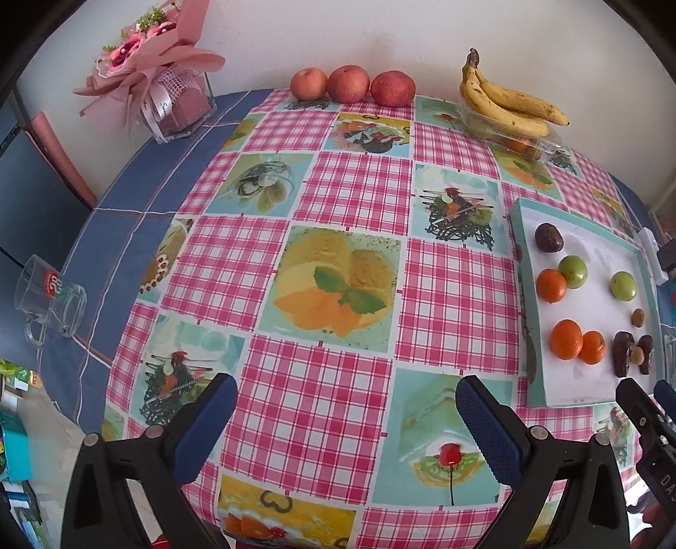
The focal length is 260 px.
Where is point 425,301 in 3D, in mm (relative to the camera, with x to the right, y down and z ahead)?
(80, 24, 229)

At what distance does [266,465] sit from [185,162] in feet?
1.469

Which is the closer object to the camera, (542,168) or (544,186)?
(544,186)

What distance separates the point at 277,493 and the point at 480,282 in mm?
267

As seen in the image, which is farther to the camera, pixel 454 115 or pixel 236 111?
pixel 236 111

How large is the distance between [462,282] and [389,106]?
0.352m

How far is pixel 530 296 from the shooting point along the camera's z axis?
20.5 cm

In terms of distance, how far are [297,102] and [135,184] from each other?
0.340 metres

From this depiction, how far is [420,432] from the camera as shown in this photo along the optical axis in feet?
0.569

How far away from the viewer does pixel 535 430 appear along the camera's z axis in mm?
55

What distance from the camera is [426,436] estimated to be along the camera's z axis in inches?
6.75

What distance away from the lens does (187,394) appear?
0.194m

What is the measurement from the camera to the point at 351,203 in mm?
288

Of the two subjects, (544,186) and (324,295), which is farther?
(544,186)

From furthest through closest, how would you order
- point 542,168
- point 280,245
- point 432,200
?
point 542,168 > point 432,200 > point 280,245

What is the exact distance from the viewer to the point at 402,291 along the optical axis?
23.5cm

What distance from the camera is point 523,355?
0.646 feet

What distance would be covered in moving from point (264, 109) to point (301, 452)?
523 millimetres

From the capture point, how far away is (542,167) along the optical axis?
0.321 meters

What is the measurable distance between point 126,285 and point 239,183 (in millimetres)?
203

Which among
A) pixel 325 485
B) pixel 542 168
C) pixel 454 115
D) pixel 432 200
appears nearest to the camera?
pixel 325 485

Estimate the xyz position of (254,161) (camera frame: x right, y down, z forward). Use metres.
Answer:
(-0.118, -0.162, 0.337)

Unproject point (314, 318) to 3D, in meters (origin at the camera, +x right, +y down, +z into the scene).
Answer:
(-0.020, 0.039, 0.227)
